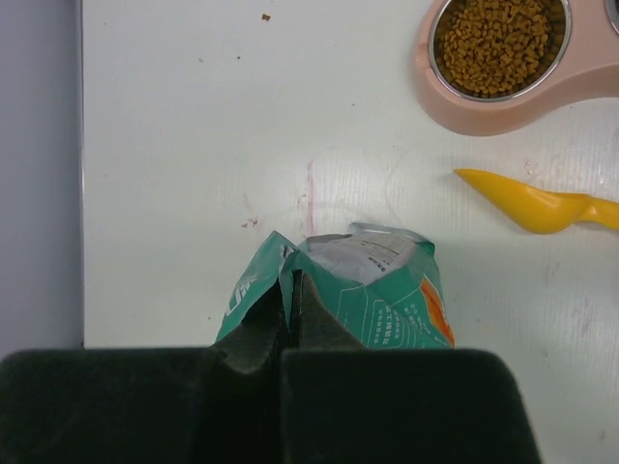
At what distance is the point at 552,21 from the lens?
341mm

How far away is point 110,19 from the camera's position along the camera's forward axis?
0.571m

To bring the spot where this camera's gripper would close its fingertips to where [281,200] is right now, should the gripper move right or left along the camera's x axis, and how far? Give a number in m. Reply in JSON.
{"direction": "left", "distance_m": 0.033}

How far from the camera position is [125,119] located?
0.572 m

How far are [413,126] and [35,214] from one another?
0.584m

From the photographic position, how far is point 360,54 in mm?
442

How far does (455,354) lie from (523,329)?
431 mm

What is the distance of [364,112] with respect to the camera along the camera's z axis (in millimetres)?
445

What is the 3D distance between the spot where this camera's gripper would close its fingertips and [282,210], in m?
0.344

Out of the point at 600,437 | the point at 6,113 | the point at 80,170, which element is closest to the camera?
the point at 600,437

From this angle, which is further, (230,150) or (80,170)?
(80,170)

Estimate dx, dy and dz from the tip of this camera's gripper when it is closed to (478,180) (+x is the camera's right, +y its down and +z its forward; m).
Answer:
(0.163, -0.070, 0.207)

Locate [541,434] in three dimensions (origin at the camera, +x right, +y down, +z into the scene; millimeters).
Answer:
(243, 213, 398)

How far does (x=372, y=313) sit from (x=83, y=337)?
0.641 m

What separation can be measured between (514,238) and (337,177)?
20.6 centimetres

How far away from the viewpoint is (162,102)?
1.789 ft

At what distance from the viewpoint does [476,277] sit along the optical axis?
1.351ft

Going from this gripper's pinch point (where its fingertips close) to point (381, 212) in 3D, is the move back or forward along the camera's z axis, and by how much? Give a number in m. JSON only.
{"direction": "forward", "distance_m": 0.295}

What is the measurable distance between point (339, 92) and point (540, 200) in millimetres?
250

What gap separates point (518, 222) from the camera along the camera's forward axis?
365mm

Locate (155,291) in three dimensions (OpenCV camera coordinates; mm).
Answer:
(-236, 86, 569)

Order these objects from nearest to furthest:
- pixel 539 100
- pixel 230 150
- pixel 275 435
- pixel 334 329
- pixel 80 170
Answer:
pixel 275 435 < pixel 334 329 < pixel 539 100 < pixel 230 150 < pixel 80 170

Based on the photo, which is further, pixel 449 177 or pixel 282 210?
pixel 282 210

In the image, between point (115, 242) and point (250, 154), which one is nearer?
point (250, 154)

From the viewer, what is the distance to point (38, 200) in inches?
23.52

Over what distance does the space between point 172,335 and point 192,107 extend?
1.090ft

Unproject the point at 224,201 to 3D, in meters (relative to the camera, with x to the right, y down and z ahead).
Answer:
(-0.119, -0.044, 0.518)
